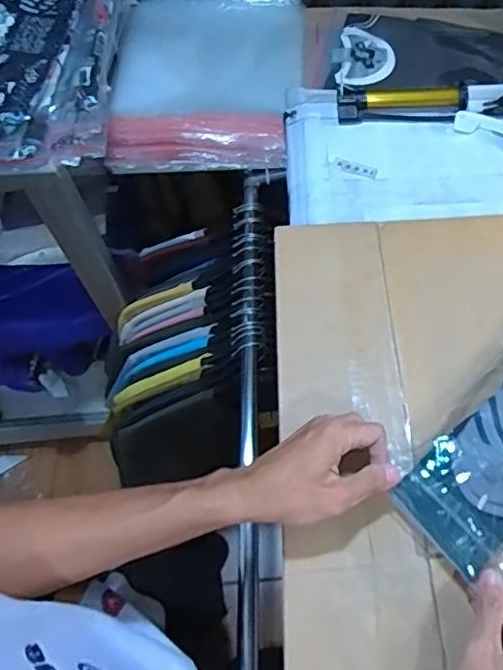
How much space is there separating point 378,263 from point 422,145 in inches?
8.54

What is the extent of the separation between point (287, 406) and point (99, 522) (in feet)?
0.656

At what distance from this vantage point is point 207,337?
925 millimetres

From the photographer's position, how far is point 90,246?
0.867 metres

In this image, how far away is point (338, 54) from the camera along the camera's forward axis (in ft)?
3.062

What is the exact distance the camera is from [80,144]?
684 millimetres

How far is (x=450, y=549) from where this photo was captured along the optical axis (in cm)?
50.7

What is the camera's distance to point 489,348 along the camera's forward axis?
58.7 cm

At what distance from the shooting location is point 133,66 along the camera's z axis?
0.896 meters

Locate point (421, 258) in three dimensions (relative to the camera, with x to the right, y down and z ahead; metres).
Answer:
(0.202, -0.092, 0.644)

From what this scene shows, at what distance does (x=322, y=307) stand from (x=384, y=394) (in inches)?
4.60

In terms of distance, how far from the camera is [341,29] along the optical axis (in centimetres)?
95.6

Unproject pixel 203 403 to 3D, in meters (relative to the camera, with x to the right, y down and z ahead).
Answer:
(-0.062, 0.088, 0.896)

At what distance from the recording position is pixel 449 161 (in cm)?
71.8

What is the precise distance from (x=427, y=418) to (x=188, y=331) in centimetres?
46.4

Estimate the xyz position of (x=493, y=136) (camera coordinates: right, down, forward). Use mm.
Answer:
(344, -281, 726)

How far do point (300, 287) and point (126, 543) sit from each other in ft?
0.974

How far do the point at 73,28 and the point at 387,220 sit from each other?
1.597ft
